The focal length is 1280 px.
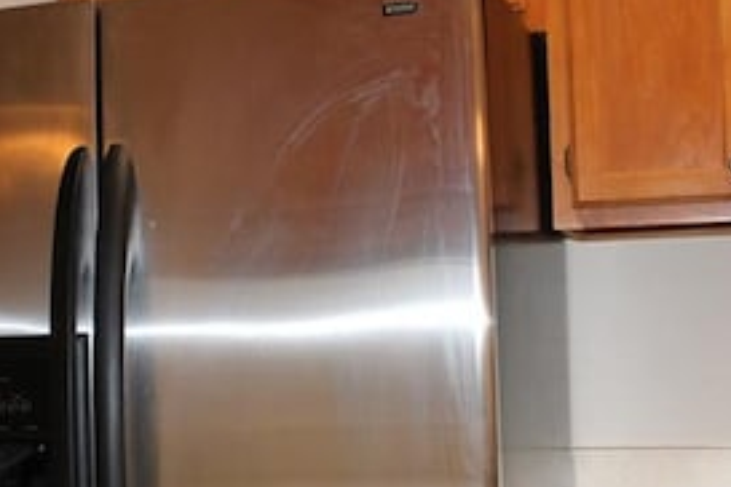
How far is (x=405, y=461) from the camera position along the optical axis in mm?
1666

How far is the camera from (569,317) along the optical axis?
2458mm

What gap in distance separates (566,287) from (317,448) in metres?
0.90

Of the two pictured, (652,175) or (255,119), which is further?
(652,175)

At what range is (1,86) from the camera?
6.02ft

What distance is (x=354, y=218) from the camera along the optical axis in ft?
5.58

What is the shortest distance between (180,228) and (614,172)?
0.78m

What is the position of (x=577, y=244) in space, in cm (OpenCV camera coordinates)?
(40, 0, 246)

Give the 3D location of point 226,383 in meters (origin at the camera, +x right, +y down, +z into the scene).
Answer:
(-0.19, 0.19, 1.71)

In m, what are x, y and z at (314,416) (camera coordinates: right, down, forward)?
(-0.07, 0.23, 1.69)

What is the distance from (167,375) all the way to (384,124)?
45cm

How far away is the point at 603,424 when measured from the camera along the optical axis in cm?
244

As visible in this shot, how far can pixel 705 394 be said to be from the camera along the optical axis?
2.41m

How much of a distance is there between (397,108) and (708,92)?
2.21ft

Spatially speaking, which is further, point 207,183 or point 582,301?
point 582,301

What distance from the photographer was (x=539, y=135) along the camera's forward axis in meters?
2.18

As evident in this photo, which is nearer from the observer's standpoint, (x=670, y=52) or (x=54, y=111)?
(x=54, y=111)

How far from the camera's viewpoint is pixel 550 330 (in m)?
2.20

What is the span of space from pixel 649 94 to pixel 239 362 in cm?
87

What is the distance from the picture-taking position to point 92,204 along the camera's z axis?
5.78 feet

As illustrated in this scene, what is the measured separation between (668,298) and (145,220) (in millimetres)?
1107
